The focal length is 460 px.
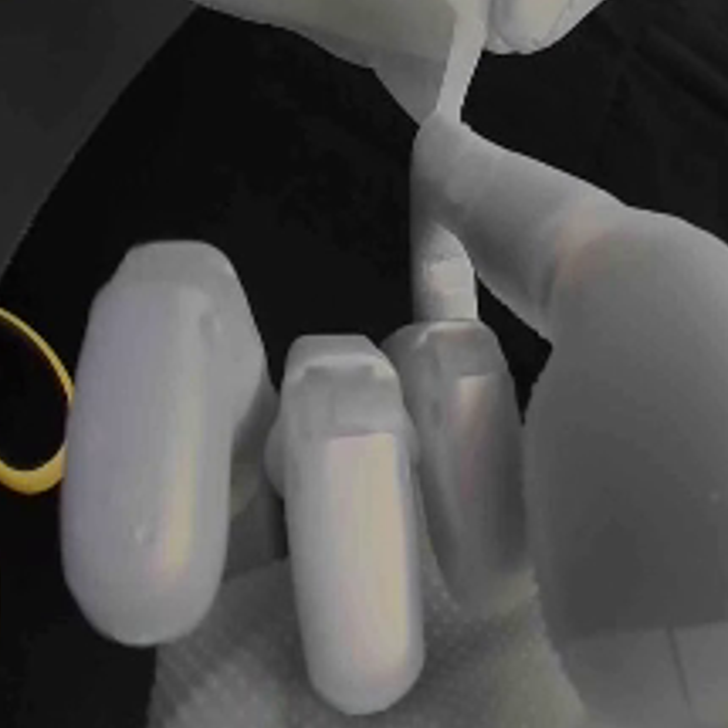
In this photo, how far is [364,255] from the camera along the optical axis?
54.0 centimetres

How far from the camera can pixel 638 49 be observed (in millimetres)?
621

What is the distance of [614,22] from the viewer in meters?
0.63

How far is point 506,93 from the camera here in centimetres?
59.5

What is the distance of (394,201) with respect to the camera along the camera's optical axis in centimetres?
55.3

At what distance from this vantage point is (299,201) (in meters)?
0.55

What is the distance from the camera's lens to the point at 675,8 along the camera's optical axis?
648mm

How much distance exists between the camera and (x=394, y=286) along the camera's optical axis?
0.53 m

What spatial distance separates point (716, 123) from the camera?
0.59 metres

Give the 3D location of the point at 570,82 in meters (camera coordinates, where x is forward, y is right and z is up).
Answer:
(0.602, 0.306, 0.356)

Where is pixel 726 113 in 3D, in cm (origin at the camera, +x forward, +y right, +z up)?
(59.4, 64.6, 37.3)
